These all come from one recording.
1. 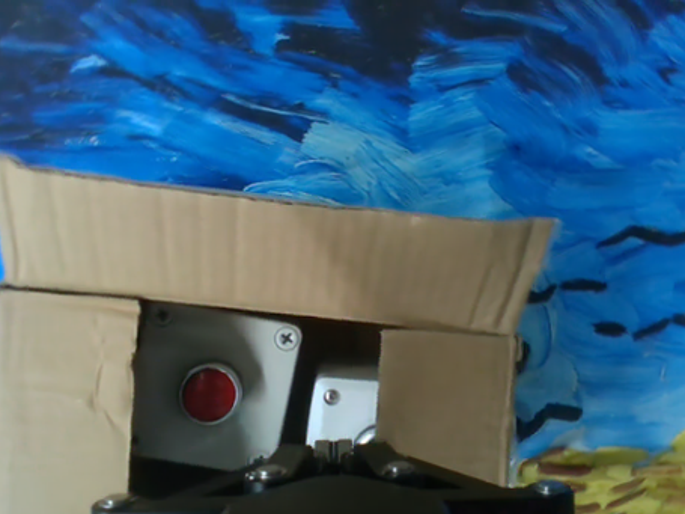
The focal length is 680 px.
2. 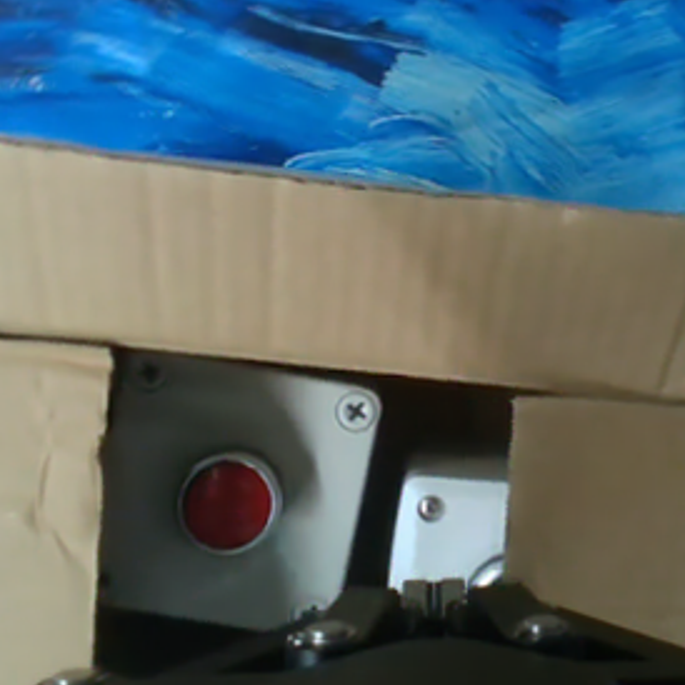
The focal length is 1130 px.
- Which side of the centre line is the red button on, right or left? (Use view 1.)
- Left.
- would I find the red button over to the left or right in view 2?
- Left.
